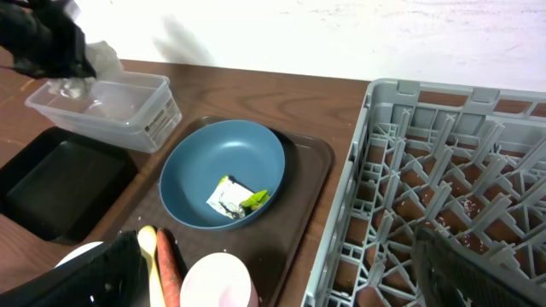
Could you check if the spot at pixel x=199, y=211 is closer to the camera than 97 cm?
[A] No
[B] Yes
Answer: [B]
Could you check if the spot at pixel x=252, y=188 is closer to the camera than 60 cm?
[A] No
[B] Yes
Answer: [B]
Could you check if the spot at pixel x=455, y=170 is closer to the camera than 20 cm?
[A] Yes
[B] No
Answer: [B]
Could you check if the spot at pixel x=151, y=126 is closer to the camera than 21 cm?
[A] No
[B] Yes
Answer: [A]
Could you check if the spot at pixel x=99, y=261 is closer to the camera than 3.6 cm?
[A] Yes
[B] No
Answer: [B]
